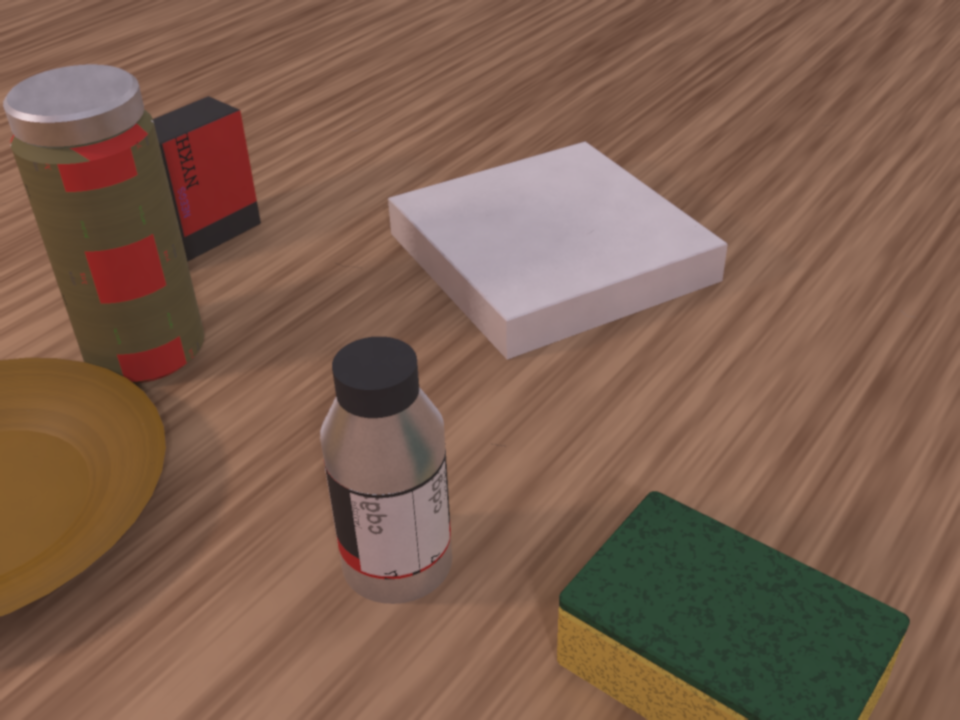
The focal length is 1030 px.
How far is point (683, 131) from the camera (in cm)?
72.3
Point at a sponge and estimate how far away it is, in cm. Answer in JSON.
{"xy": [721, 625], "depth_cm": 35.1}
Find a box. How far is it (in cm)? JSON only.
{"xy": [553, 246], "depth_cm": 56.3}
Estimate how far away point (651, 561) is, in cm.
37.3
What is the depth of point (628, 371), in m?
0.519
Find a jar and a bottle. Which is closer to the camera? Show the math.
Jar: at (106, 218), depth: about 45.7 cm
Bottle: at (386, 473), depth: about 36.5 cm
Depths: 36.5 < 45.7
Answer: bottle
